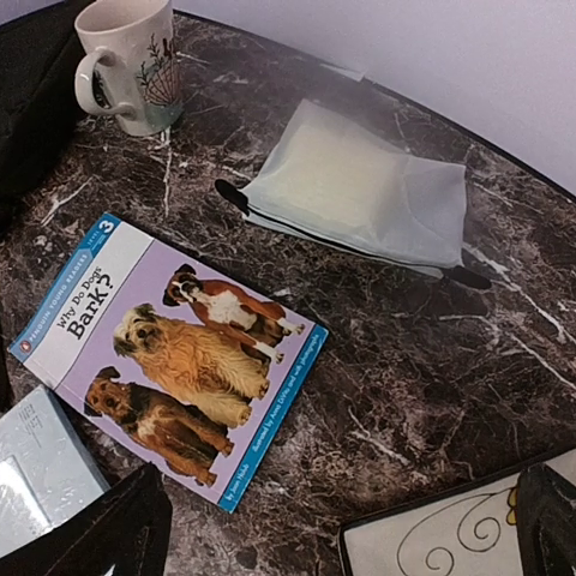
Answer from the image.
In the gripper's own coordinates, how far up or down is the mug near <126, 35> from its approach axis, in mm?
164mm up.

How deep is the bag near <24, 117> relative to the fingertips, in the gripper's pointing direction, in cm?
26.3cm.

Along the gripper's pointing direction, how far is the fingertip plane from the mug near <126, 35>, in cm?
27.1cm.

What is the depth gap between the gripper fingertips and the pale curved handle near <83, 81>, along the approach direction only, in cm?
24.4cm.

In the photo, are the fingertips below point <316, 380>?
Yes.

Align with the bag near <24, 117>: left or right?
Left.

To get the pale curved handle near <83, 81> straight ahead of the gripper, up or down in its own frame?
Up.

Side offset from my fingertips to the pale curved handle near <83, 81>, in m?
0.212m to the left.

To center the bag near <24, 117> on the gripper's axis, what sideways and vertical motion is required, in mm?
302mm to the left, 111mm up.

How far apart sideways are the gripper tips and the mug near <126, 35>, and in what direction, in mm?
184mm to the left.

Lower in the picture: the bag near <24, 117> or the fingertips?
The fingertips.

